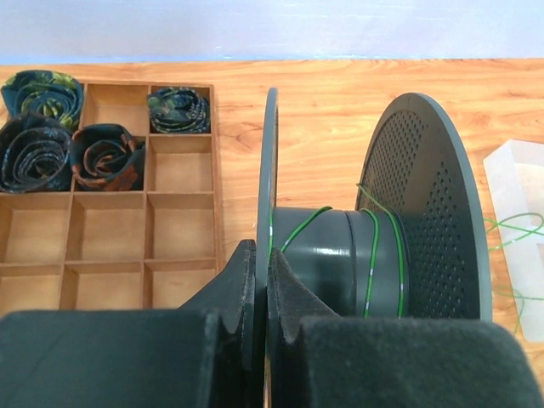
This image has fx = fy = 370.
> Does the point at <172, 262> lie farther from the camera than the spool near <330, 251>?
Yes.
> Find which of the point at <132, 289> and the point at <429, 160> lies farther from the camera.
The point at <132, 289>.
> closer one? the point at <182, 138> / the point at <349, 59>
The point at <182, 138>.
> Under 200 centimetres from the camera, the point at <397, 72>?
Yes.
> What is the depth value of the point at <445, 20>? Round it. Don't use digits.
Sixty-two centimetres.
